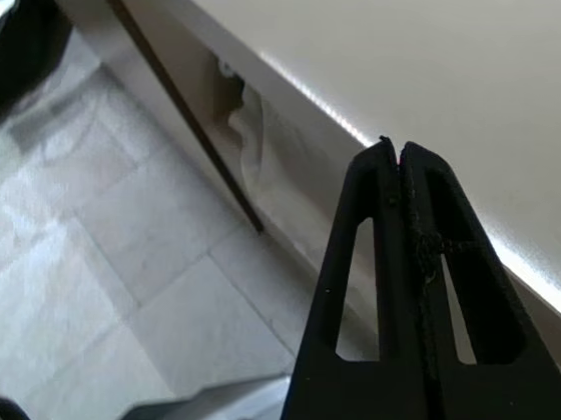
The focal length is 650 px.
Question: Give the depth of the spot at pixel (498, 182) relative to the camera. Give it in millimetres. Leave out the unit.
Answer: 342

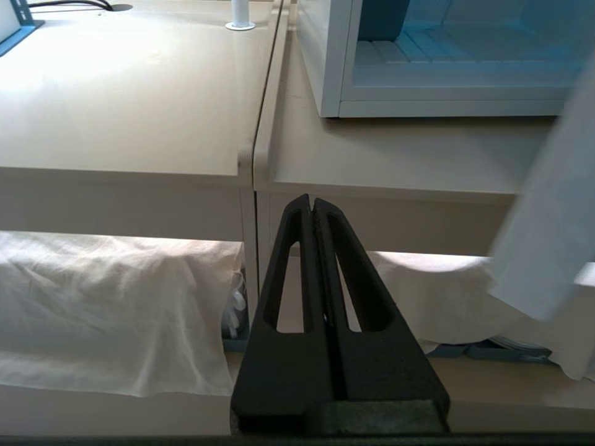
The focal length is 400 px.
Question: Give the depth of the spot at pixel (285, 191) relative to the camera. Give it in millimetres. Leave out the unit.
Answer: 421

